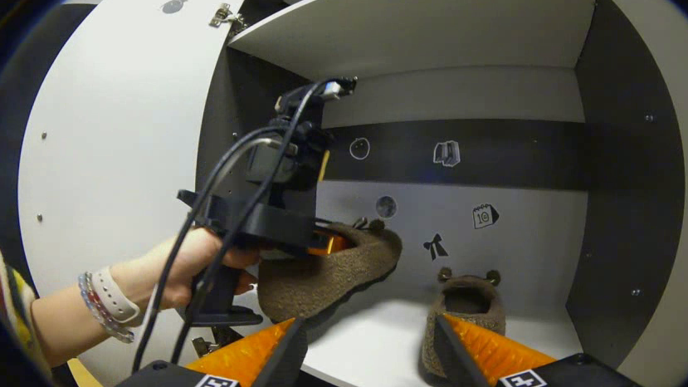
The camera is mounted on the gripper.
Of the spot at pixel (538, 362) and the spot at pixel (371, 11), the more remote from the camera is the spot at pixel (371, 11).
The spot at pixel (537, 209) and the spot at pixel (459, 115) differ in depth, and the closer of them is the spot at pixel (537, 209).
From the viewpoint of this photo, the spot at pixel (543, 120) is 299 mm away.
